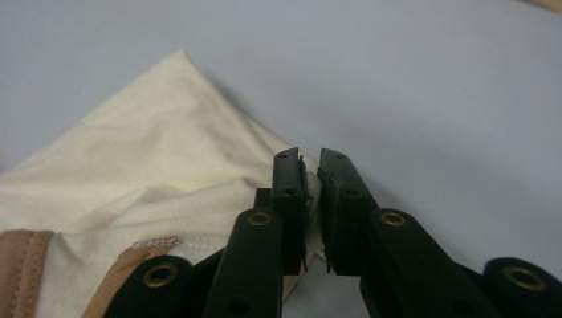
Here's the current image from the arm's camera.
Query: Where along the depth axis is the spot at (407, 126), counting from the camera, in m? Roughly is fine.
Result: 0.14 m
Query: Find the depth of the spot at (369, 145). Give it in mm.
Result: 134 mm
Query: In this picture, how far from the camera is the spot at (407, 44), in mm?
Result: 160 mm
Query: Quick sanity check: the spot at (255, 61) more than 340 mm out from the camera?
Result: no
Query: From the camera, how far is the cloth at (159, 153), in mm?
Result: 132 mm
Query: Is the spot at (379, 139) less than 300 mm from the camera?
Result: yes
